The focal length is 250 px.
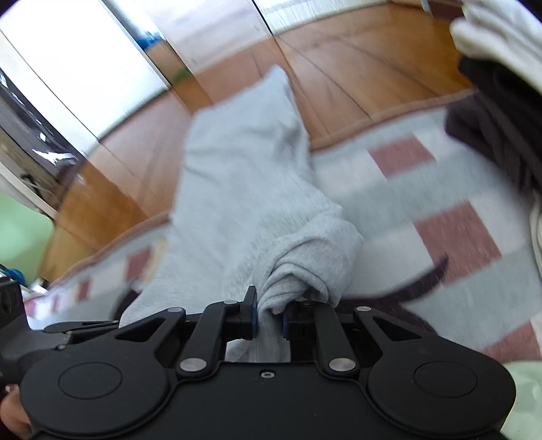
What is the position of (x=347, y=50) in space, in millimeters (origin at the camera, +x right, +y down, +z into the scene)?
(192, -463, 484)

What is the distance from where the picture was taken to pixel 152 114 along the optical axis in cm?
90.2

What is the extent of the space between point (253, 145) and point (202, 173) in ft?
0.308

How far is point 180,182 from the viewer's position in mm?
414

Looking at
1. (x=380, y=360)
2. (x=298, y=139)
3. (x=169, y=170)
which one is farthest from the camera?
(x=169, y=170)

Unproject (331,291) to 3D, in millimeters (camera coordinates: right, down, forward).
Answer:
(29, 25, 115)

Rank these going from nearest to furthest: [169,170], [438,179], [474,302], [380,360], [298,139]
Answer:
[380,360]
[474,302]
[438,179]
[298,139]
[169,170]

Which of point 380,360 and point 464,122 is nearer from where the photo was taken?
point 380,360

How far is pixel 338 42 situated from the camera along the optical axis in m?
0.541

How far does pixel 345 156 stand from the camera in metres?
0.296

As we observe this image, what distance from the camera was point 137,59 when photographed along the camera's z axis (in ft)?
3.006

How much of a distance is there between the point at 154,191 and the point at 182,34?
92.4 centimetres

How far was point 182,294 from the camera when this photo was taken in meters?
0.255

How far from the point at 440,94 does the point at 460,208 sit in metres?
0.225

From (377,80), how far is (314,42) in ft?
1.335

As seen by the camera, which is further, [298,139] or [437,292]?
[298,139]

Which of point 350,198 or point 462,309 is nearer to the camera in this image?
point 462,309

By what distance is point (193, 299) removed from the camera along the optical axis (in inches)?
9.61

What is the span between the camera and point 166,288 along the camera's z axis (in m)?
0.274

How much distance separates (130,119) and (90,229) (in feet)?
2.863

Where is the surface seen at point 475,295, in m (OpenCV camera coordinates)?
(0.168, 0.047, 0.154)

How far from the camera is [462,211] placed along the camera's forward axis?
0.194 metres

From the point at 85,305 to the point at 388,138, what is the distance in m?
0.579
